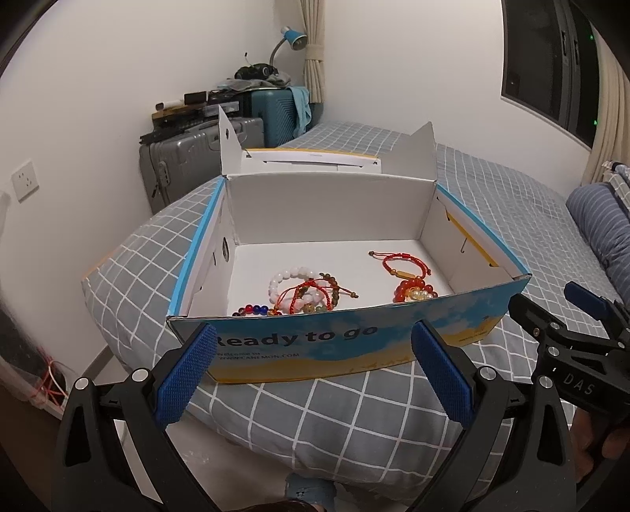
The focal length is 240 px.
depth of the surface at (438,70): 82 centimeters.
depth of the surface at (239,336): 15 centimeters.
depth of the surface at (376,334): 18 centimeters.
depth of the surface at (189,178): 62 centimeters.
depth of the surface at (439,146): 101 centimeters.
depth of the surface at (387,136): 104 centimeters.
